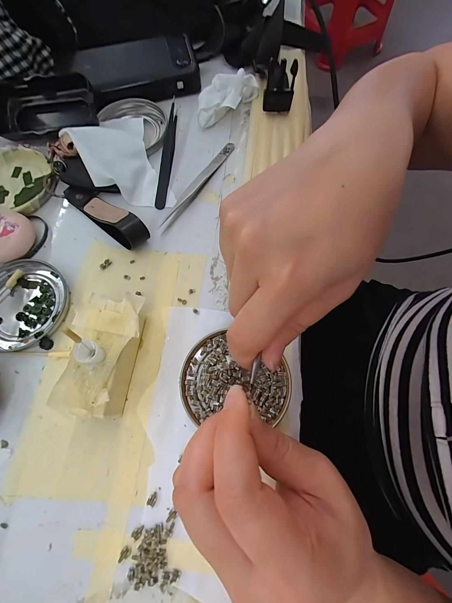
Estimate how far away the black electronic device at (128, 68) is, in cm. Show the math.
Opposite edges: (71, 71), (193, 51)
True size across the view ≈ 13.8 cm
Size in the image = √((193 - 71)² + (71 - 51)²) = 124 px
Focal length ≈ 270 px
Depth = focal length × true size / size in the image = 270 × 13.8 / 124 = 30.0 cm
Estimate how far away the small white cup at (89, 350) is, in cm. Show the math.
Opposite edges: (72, 352), (105, 352)
True size across the view ≈ 2.1 cm
Size in the image = 105 - 72 = 33 px
Depth = focal length × true size / size in the image = 270 × 2.1 / 33 = 17.2 cm
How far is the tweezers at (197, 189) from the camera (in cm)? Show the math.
Opposite edges: (232, 142), (160, 230)
True size across the view ≈ 11.3 cm
Size in the image = √((232 - 160)² + (230 - 142)²) = 114 px
Depth = focal length × true size / size in the image = 270 × 11.3 / 114 = 26.8 cm
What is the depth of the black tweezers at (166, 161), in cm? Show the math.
Opposite edges: (174, 99), (159, 209)
True size across the view ≈ 11.5 cm
Size in the image = √((174 - 159)² + (209 - 99)²) = 111 px
Depth = focal length × true size / size in the image = 270 × 11.5 / 111 = 28.0 cm
